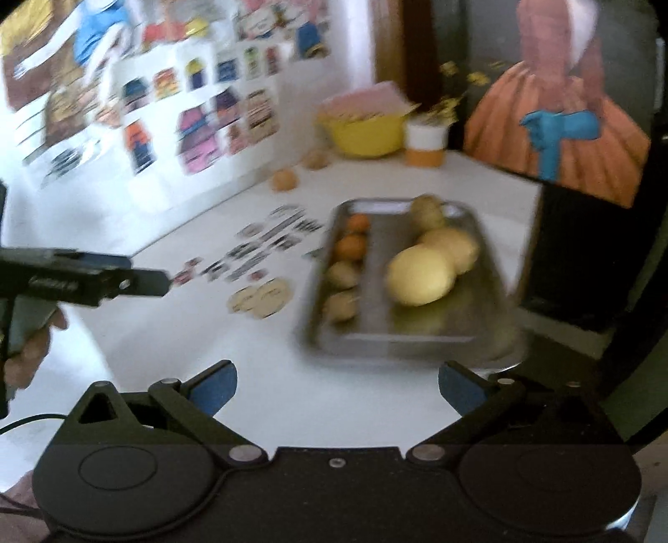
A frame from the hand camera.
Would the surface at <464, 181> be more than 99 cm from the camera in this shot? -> No.
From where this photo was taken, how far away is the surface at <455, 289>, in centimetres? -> 31.1 cm, roughly.
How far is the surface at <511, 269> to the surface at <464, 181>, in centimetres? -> That's roughly 26.2 cm.
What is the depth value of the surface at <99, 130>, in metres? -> Close to 0.298 m.
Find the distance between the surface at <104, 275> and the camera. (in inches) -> About 5.9 in from the camera.
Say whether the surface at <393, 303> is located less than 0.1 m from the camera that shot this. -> No.
